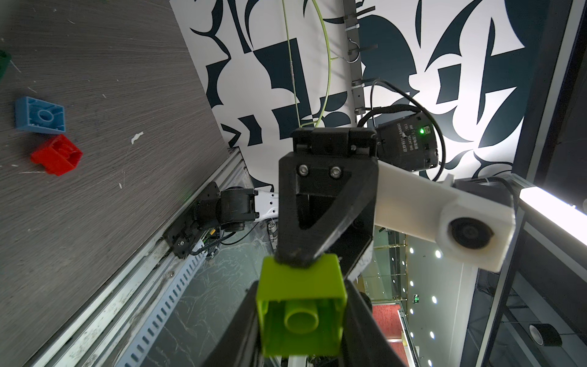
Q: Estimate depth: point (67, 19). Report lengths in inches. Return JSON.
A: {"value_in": 11.7}
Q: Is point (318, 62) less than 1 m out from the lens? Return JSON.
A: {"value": true}
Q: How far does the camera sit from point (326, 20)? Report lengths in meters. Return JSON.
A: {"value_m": 0.572}
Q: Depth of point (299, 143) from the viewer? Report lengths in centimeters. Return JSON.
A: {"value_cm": 15.3}
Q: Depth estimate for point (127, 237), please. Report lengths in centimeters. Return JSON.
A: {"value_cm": 33.3}
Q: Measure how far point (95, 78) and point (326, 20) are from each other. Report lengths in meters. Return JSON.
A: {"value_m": 0.539}
